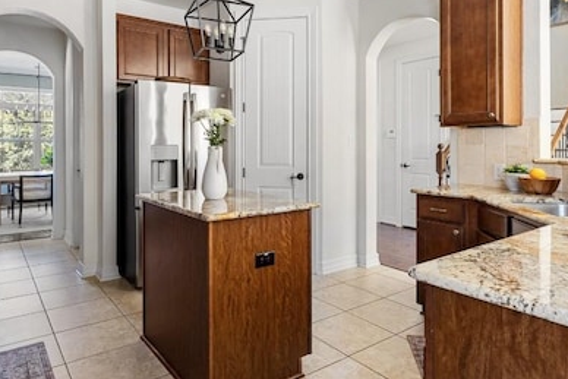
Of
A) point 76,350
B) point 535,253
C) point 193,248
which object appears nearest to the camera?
point 535,253

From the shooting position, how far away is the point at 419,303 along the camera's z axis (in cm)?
319

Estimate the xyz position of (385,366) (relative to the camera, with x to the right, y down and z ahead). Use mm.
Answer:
(566, 983, 2453)

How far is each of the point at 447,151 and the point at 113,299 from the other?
2.93 meters

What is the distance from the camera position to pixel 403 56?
19.8ft

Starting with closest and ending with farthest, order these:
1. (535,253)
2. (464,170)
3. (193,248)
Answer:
(535,253)
(193,248)
(464,170)

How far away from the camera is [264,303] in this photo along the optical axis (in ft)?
7.04

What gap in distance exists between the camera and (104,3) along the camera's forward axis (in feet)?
12.0

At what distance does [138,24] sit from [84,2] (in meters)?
0.51

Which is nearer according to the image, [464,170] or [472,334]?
[472,334]

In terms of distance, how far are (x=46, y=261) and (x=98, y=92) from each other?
1.96 meters

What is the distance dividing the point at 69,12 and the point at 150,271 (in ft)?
8.66

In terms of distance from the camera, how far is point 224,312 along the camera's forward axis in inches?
79.2

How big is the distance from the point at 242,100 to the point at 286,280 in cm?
231

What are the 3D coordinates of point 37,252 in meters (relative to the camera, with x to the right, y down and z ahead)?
(-2.83, 0.71, 4.80)

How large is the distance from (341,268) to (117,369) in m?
2.38

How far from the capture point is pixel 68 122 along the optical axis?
16.5 feet

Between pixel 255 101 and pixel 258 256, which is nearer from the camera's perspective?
pixel 258 256

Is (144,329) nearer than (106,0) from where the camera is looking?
Yes

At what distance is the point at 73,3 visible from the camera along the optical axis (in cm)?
368

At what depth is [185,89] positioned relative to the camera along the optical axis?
3.79 m

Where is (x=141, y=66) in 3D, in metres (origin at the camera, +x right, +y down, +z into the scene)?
(-1.43, -1.23, 4.05)

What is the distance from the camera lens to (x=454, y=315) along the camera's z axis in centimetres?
102
